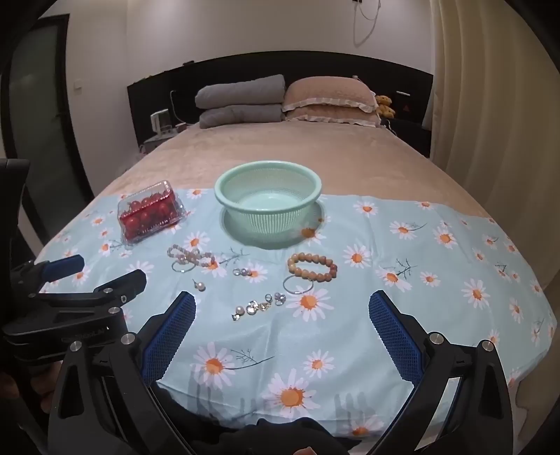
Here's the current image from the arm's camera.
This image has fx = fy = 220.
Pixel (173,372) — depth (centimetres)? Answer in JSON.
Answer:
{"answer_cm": 21.3}
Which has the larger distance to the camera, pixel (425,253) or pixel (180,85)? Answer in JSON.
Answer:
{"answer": "pixel (180,85)"}
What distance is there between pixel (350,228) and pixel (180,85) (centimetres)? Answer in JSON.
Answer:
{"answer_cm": 206.5}
